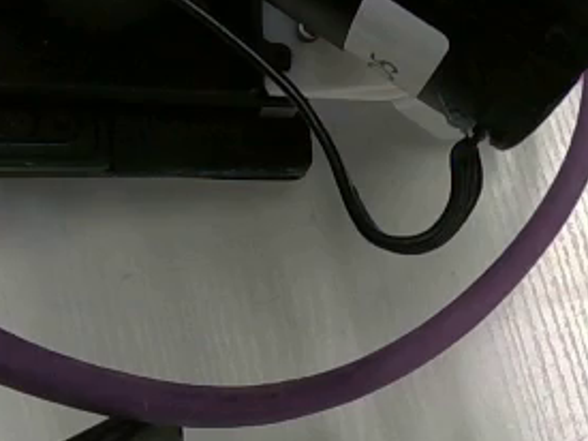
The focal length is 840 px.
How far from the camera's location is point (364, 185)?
27.1 centimetres

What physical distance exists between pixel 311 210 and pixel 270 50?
0.076 meters

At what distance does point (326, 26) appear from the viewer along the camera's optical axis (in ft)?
0.430

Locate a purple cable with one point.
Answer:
(285,386)

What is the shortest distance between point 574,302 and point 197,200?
0.408 ft

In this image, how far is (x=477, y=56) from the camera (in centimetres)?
11.7

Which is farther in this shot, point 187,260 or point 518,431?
point 187,260

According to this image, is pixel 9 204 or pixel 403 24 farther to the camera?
pixel 9 204

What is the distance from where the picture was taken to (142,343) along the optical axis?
0.905ft

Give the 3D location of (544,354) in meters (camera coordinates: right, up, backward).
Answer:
(0.077, -0.041, -0.250)

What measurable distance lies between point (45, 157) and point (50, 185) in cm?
8.0

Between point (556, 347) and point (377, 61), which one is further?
point (556, 347)

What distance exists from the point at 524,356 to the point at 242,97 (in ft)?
0.381

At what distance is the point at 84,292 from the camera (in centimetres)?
28.3

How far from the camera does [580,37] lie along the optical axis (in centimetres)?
10.6

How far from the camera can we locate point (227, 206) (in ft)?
0.914

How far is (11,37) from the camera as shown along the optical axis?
202mm

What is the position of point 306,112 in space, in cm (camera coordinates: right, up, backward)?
(0.4, 2.7, -21.8)
